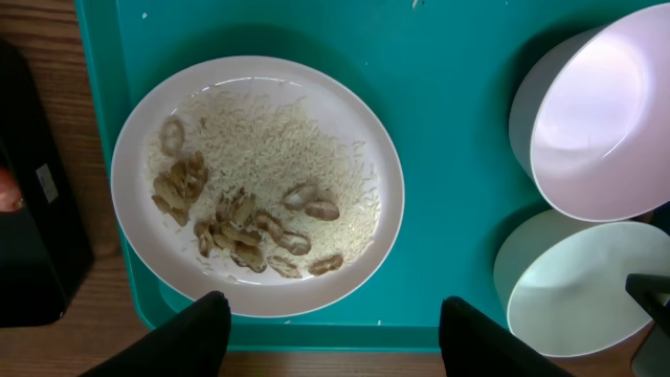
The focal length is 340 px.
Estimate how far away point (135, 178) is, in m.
0.22
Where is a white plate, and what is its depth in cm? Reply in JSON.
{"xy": [262, 294], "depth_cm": 26.3}
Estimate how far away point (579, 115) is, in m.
0.23
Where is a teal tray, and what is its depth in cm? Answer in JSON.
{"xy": [433, 61], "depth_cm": 21.0}
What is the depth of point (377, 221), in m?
0.24
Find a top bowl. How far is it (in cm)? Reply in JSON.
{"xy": [589, 115], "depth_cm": 22.5}
